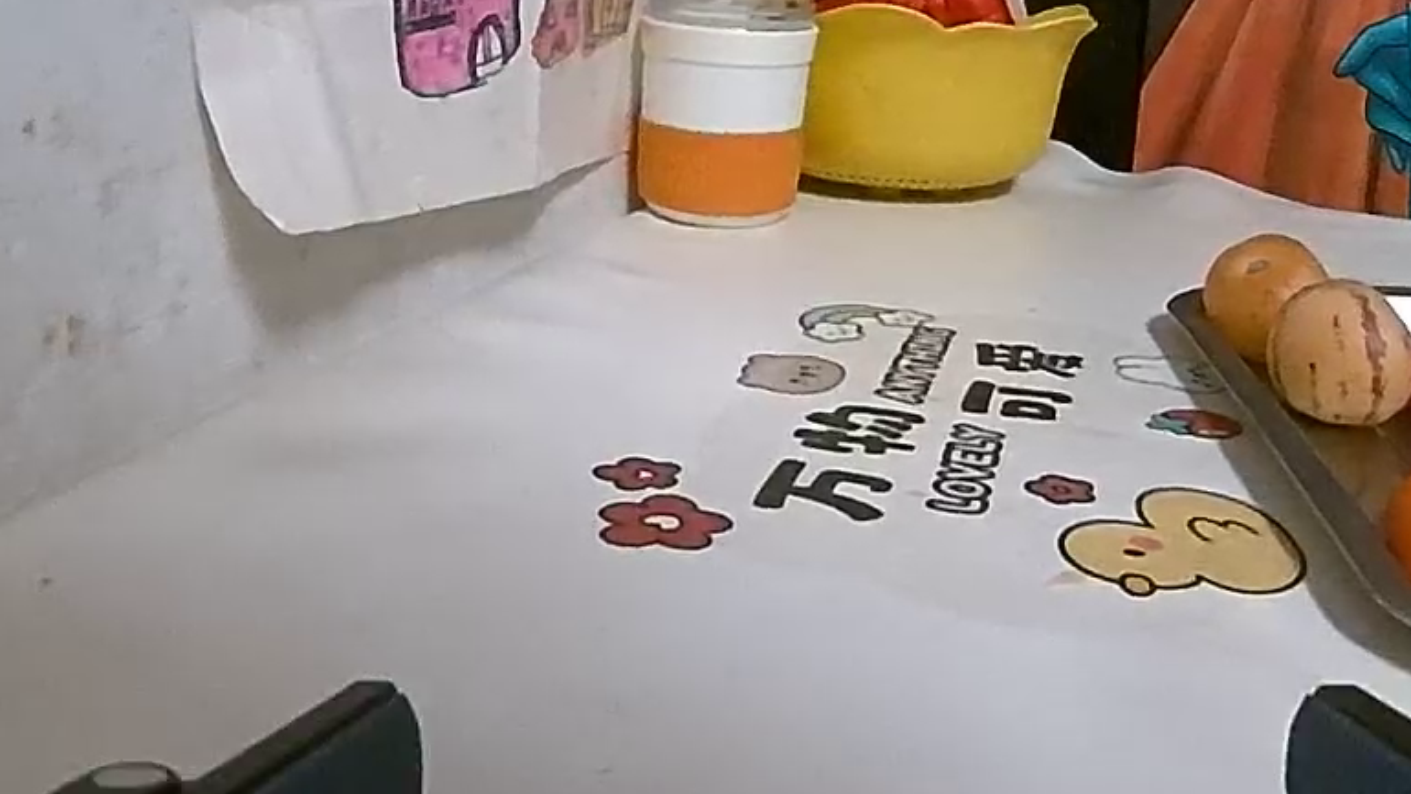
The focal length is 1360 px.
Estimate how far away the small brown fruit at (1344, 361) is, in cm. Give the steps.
Actual span ≈ 4.6 cm
Endpoints: (1344, 281), (1344, 424)
Span in pixels = 424 - 281 = 143 px
Distance = focal length × actual span / span in pixels = 1360 × 4.6 / 143 = 43.7 cm
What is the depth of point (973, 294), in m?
0.549
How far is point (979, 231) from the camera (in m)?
0.665
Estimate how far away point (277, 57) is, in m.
0.355
